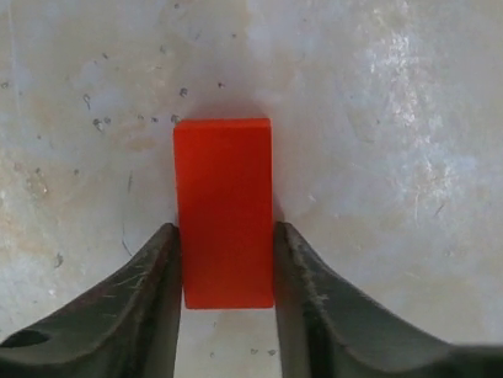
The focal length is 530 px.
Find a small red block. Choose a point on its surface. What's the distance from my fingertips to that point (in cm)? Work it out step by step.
Where the fingertips would meet: pixel (229, 234), depth: about 14.9 cm
Small red block: pixel (223, 145), depth: about 13.6 cm
Forward = object depth - fingertip depth = 13.6 - 14.9 = -1.3 cm
Right of the fingertips: about -0.1 cm
Down from the fingertips: about -2.4 cm
Straight-line distance = sqrt(forward^2 + right^2 + down^2) = sqrt((-1.3)^2 + (-0.1)^2 + (-2.4)^2) = 2.7 cm
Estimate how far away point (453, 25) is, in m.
0.135
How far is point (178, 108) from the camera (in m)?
0.142
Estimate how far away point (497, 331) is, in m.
0.157
